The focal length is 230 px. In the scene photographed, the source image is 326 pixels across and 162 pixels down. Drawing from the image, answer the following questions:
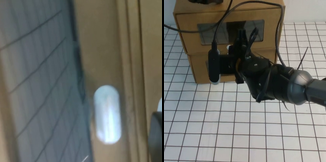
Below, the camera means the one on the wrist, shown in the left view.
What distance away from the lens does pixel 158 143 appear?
101 mm

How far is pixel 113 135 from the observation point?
0.161 meters

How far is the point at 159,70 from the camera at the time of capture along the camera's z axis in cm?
13.3

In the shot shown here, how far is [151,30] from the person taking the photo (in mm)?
130

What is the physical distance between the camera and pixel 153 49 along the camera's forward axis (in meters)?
0.132
